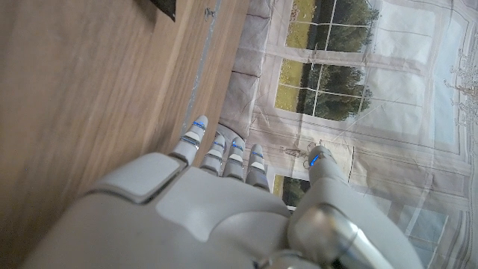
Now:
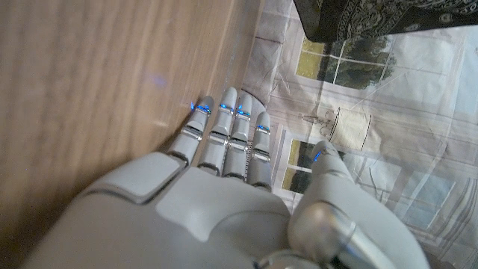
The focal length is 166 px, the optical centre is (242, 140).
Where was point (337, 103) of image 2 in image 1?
[318, 135]
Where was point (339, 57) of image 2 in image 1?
[316, 90]
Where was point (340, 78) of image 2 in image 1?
[319, 110]
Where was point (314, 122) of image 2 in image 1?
[297, 155]
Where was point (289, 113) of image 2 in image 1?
[270, 147]
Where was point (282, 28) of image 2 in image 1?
[258, 62]
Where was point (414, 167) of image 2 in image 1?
[403, 200]
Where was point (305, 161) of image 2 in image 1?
[290, 198]
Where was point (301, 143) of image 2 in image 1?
[285, 178]
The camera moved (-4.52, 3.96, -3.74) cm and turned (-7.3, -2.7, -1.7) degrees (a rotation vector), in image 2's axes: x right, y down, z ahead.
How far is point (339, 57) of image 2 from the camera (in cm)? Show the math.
Same point in image 1: (316, 90)
Lens distortion: small, but non-square pixels can throw off triangulation
Depth ≈ 53.1 cm
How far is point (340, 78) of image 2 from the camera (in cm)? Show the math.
Same point in image 1: (319, 110)
Lens distortion: small, but non-square pixels can throw off triangulation
Depth ≈ 53.7 cm
